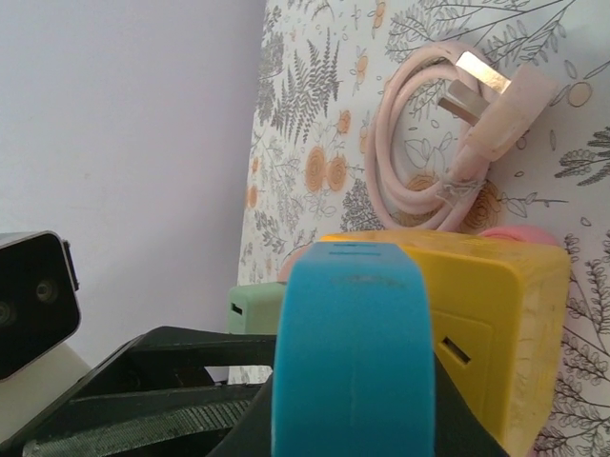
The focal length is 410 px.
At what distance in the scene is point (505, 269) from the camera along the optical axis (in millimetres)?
93

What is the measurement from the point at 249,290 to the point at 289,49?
296 millimetres

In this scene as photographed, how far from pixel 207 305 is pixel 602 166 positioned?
55.3 centimetres

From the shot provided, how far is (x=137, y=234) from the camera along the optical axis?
0.556 m

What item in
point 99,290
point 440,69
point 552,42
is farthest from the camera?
point 99,290

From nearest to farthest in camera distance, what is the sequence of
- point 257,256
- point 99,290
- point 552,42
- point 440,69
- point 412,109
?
point 552,42 < point 440,69 < point 412,109 < point 257,256 < point 99,290

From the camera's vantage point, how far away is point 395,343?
61 mm

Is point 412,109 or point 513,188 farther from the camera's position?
point 412,109

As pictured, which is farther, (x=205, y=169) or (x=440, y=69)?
(x=205, y=169)

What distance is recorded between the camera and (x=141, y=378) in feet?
0.573

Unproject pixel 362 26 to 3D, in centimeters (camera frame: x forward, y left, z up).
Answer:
(29.7, -4.2, 14.8)

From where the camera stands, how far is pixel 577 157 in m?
0.150

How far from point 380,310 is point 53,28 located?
562 mm

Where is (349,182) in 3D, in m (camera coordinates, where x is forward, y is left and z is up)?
(0.306, -0.033, 0.034)

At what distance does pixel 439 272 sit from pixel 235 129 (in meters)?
0.513

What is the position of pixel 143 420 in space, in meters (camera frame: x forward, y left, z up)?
(0.126, 0.049, -0.059)

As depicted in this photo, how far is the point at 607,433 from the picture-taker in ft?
0.445

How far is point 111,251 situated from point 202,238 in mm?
118

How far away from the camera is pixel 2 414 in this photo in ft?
0.479

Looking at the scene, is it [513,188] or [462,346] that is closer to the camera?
[462,346]

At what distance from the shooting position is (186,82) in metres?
0.541

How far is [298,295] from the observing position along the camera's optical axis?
0.066 metres

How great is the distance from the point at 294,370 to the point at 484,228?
155mm
